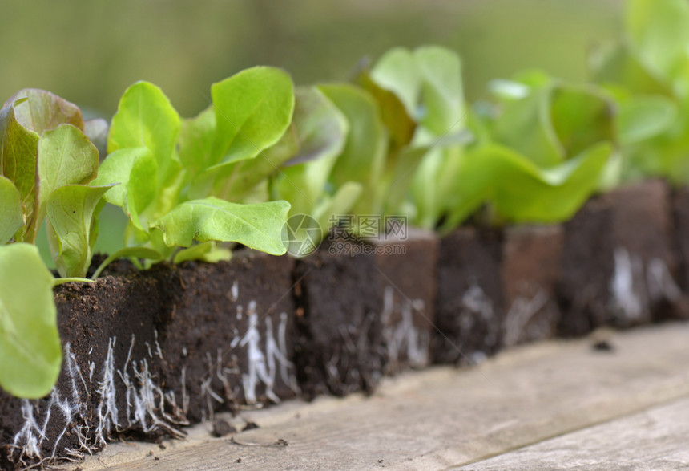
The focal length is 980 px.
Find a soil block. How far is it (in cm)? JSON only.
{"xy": [227, 332], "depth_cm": 25.3}
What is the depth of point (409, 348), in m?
0.30
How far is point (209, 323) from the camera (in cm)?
24.9
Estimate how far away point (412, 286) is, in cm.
29.4
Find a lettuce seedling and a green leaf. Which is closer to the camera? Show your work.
Lettuce seedling: pixel (196, 167), depth ≈ 25.1 cm
Green leaf: pixel (528, 184), depth ≈ 29.8 cm
Compare the depths: 25.1 < 29.8
Closer: lettuce seedling
